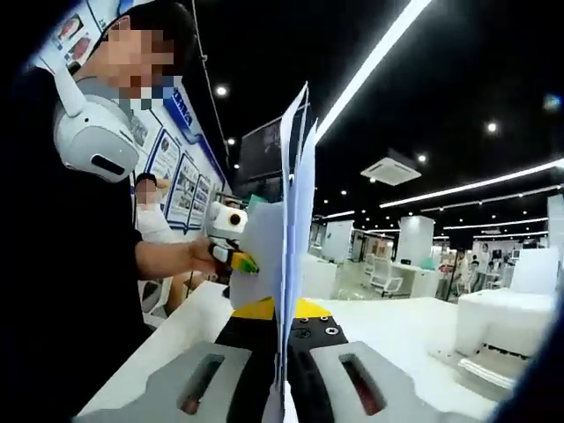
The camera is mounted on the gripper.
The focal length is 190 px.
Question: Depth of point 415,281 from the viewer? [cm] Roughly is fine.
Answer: It's roughly 262 centimetres from the lens.

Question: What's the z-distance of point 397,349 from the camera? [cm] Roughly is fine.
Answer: Somewhere near 28 centimetres.

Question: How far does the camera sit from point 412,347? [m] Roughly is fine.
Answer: 0.27 metres.

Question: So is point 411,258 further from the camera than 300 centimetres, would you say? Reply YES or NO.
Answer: YES

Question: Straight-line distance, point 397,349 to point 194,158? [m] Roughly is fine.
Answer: Around 3.48 metres, point to point.

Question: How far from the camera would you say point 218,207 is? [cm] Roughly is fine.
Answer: It's 37 centimetres away.

